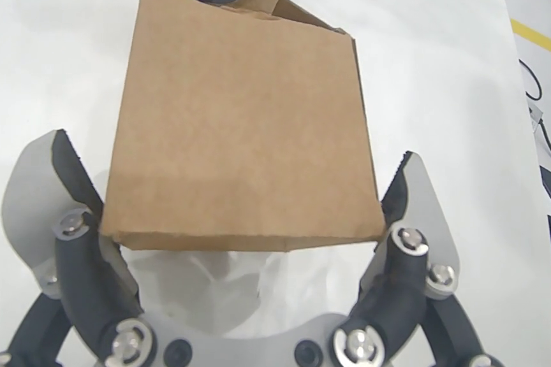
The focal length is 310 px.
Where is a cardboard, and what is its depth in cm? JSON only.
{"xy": [242, 145], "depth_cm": 9.2}
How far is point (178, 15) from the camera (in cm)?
10.5
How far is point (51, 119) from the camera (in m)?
0.156
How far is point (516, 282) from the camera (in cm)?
20.0
